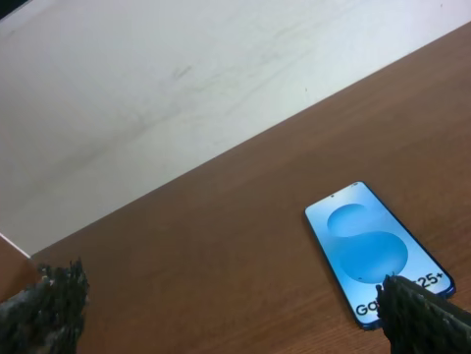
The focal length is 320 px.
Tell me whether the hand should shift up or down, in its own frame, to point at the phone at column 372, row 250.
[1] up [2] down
[2] down
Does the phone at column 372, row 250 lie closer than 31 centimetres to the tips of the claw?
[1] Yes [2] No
[1] Yes
